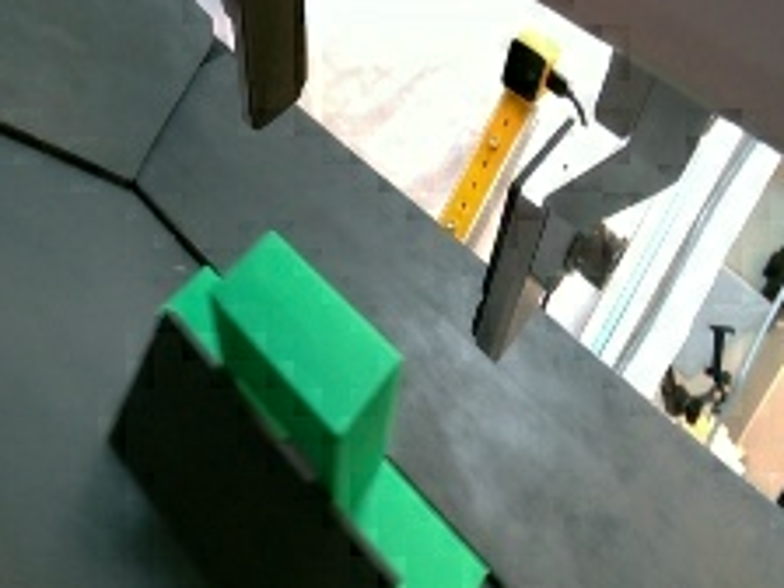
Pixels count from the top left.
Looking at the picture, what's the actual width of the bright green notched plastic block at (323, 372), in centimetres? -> Looks like 4.3 cm.
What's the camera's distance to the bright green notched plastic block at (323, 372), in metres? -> The bright green notched plastic block at (323, 372) sits about 0.172 m away.
